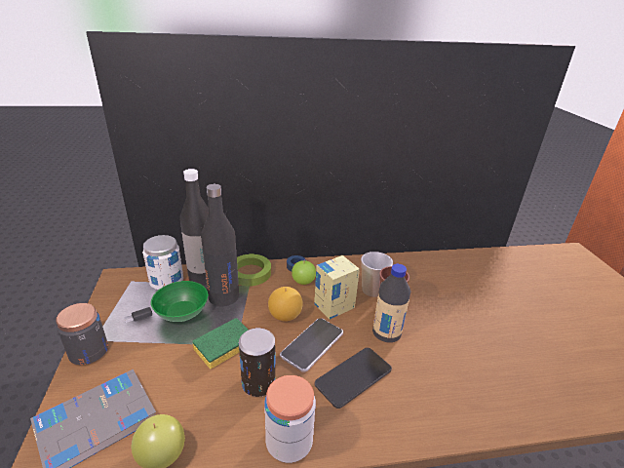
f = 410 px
Give the depth of the phone at (352, 377) relative to the camera. I need it in cm. Format: JSON

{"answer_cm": 81.3}

Give the depth of the bowl at (179, 300) relative to the camera. I need it in cm. Format: JSON

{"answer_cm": 98.8}

Give the depth of point (112, 310) relative to the camera. I need it in cm. Format: JSON

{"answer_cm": 95.9}

Give the depth of the can at (256, 361) relative to the camera. I need it in cm. Format: JSON

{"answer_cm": 71.9}

Give the depth of point (44, 381) relative to the camera. I need it in cm. Format: JSON

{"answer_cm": 155.7}

Give the depth of point (325, 398) relative to the camera. I need it in cm. Format: JSON

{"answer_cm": 77.9}

